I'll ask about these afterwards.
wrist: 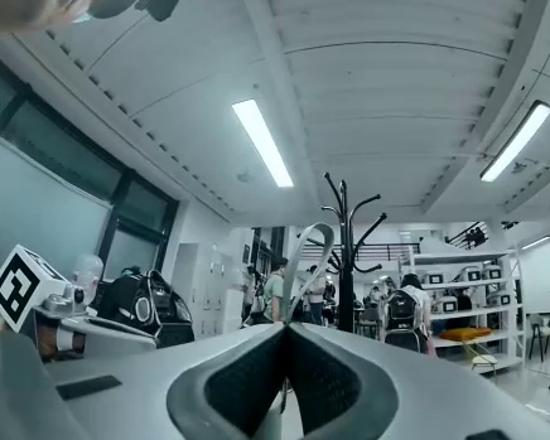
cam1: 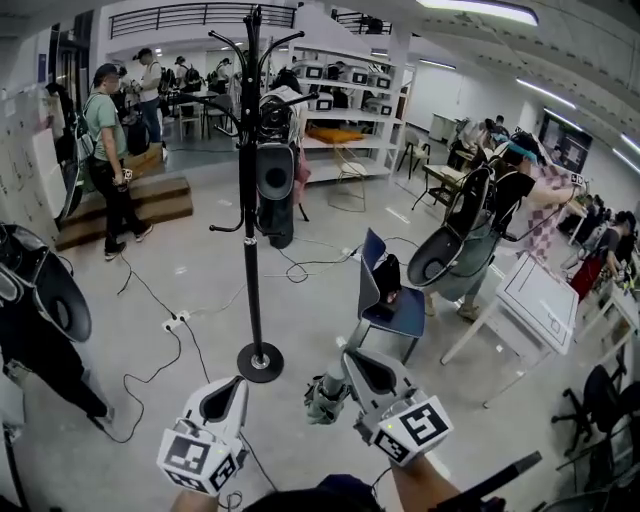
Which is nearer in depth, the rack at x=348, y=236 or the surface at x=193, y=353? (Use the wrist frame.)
The surface at x=193, y=353.
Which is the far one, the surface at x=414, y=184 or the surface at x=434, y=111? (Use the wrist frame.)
The surface at x=414, y=184.
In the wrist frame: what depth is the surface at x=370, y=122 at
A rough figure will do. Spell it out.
Six feet.
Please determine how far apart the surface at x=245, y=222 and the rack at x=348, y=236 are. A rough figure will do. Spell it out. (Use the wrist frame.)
Eleven feet.
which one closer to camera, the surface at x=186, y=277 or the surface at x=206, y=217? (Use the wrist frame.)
The surface at x=186, y=277.
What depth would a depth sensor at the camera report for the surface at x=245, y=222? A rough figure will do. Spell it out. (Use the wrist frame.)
Thirteen feet.
